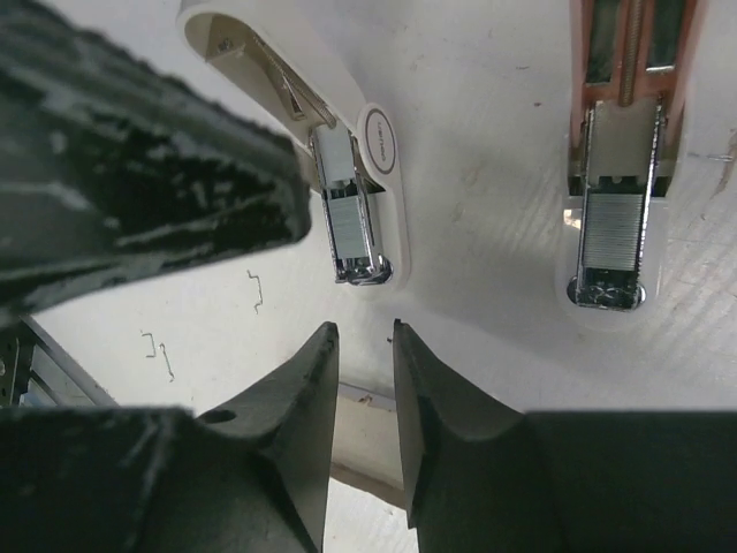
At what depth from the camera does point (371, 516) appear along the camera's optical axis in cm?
18.5

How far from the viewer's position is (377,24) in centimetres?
15.4

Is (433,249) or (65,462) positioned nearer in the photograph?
(65,462)

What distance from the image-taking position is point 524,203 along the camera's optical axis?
0.459 feet

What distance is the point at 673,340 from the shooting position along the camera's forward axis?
0.413 ft

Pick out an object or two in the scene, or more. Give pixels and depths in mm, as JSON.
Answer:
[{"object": "white stapler", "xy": [346, 196], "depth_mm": 149}]

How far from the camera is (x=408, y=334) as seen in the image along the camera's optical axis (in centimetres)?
12.9

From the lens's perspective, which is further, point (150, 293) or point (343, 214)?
point (150, 293)

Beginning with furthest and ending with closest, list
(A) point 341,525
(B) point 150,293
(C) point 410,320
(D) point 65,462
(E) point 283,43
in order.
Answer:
(B) point 150,293, (A) point 341,525, (C) point 410,320, (E) point 283,43, (D) point 65,462

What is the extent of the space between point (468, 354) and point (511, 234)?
0.044 metres

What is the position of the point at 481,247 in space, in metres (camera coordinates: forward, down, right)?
(0.148, -0.011, 0.037)

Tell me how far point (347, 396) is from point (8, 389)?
28.1 centimetres

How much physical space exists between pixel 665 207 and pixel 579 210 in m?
0.022

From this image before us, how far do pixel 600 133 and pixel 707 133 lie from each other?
0.105ft

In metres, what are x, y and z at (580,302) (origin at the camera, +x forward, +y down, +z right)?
(0.120, 0.006, 0.057)

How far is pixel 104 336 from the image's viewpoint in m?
0.257

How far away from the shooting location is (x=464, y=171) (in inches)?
5.79

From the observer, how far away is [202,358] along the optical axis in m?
0.220
